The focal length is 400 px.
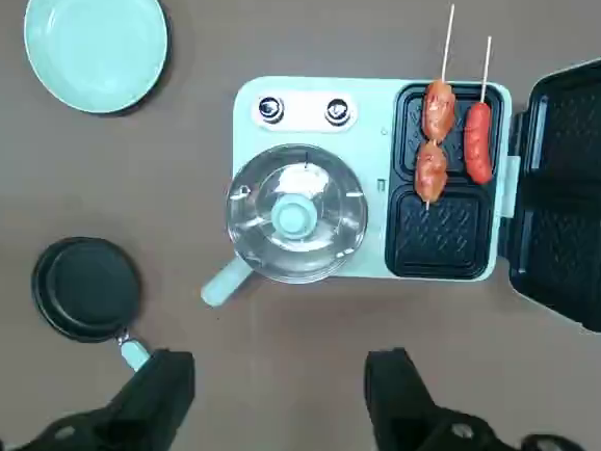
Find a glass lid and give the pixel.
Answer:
[296,214]

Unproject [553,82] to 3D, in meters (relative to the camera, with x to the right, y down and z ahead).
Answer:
(0.276, -0.156, 0.431)

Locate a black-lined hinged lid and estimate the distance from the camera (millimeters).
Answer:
(580, 200), 397 millimeters

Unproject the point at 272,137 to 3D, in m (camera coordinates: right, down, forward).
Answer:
(-0.035, -0.113, 0.522)

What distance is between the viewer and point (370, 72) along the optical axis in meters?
0.554

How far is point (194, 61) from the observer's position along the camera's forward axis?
0.567m

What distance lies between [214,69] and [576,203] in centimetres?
47.6

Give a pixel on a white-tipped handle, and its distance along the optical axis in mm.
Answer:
[134,353], 604 mm

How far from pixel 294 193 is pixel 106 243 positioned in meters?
0.338

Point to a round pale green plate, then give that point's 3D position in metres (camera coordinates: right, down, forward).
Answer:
(98, 42), at (-0.282, -0.256, 0.564)

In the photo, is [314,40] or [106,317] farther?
[106,317]

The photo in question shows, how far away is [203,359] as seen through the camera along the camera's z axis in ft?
2.045

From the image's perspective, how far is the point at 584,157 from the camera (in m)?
0.392

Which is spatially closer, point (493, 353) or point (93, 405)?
point (493, 353)

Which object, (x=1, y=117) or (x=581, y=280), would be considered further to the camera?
(x=1, y=117)

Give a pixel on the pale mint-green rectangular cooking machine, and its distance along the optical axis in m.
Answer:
[372,180], 0.521 m

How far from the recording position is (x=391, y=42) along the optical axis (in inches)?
21.52

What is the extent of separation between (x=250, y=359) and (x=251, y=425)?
11.3 centimetres

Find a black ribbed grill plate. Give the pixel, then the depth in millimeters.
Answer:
[445,228], 525 millimeters

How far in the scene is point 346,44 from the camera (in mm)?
551

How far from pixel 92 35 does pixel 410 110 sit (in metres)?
0.448

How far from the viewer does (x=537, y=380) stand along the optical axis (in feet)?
1.949

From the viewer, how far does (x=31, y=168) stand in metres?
0.601
